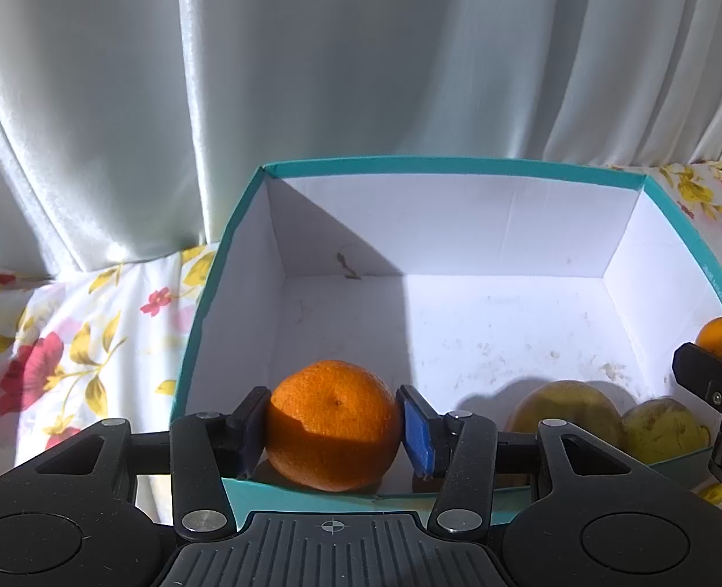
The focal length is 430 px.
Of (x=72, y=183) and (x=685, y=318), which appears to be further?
(x=72, y=183)

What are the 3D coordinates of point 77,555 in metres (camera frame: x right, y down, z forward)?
(-0.041, 0.039, 0.044)

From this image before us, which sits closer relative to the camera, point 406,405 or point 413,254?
point 406,405

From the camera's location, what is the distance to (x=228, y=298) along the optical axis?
0.226 metres

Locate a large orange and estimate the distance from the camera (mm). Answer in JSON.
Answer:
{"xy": [333, 421], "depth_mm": 118}

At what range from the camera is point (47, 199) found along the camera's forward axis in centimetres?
28.4

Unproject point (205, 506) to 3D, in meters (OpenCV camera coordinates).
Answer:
(-0.026, 0.036, 0.063)

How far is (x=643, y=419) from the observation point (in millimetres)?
201

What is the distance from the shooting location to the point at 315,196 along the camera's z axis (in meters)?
0.292

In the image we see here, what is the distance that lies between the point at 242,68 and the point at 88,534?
29.2 centimetres

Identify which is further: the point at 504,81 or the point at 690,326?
the point at 504,81

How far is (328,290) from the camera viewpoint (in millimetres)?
338

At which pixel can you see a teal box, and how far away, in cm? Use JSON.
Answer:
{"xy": [238, 233], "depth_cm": 24.1}

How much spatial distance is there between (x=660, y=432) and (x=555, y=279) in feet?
0.576

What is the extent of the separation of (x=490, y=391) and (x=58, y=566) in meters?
0.268

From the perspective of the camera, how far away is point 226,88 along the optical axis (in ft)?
0.883

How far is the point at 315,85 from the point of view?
30.4 centimetres

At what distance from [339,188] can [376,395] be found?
0.190 meters

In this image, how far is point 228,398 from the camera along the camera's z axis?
215 millimetres
